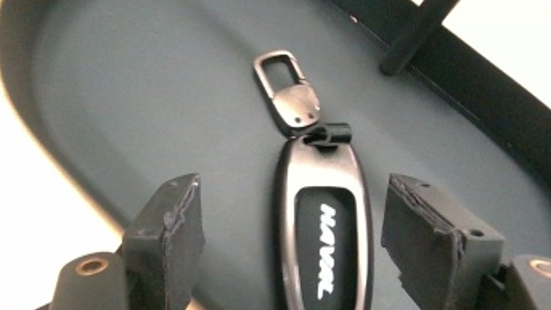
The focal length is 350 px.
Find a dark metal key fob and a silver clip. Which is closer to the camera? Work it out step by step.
Dark metal key fob: at (323, 203), depth ≈ 14.4 cm
Silver clip: at (294, 103), depth ≈ 16.5 cm
Compare the depths: 14.4 < 16.5
Closer: dark metal key fob
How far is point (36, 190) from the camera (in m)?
0.151
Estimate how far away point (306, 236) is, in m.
0.141
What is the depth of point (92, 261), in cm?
6.8
